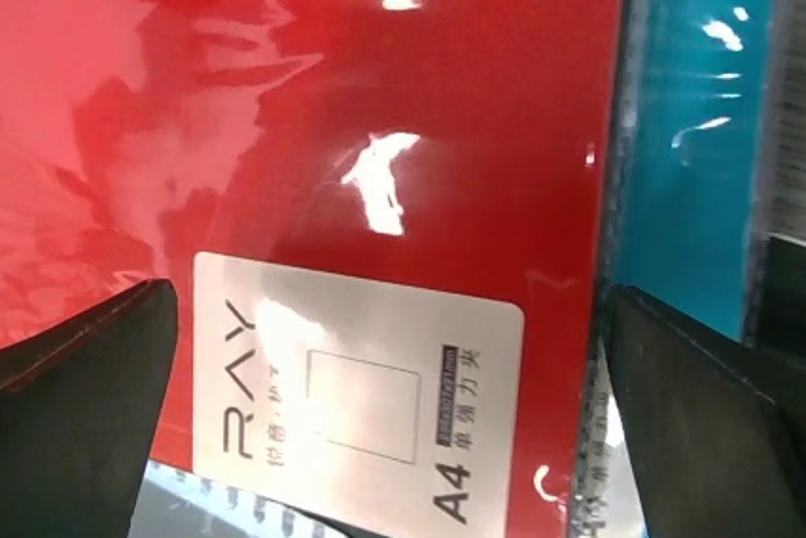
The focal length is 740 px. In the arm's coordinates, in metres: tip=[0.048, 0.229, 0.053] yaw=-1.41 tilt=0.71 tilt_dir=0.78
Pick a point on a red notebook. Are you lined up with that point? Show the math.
Red notebook: pixel (248, 33)
Going straight down, the gripper lands at: (393, 300)
Error right in the picture ≈ -0.036 m
Error up in the picture ≈ 0.051 m
Picture right, in the arm's axes = (cos(yaw), sin(yaw)) = (cos(-1.41), sin(-1.41)) = (0.160, -0.987)
Picture up, in the arm's axes = (-sin(yaw), cos(yaw)) = (0.987, 0.160)
Move = error right × picture right + error up × picture up = -0.036 × (0.160, -0.987) + 0.051 × (0.987, 0.160) = (0.045, 0.044) m
Goal = tip + move = (0.048, 0.229) + (0.045, 0.044) = (0.093, 0.273) m
Distance to move = √(0.045² + 0.044²) = 0.063 m
Lined up (within 0.02 m)? 0.063 ≥ 0.02, so no
